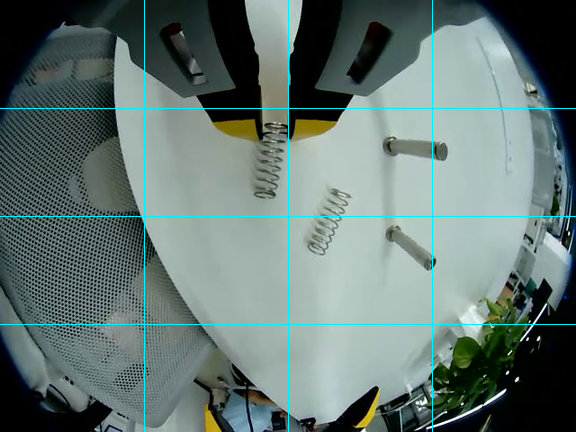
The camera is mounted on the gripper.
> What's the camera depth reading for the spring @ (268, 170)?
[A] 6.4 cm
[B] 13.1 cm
B
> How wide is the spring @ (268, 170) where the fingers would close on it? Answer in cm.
1.8 cm
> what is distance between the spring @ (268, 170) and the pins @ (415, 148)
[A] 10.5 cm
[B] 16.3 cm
A
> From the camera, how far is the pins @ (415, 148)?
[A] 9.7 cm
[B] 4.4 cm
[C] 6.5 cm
A
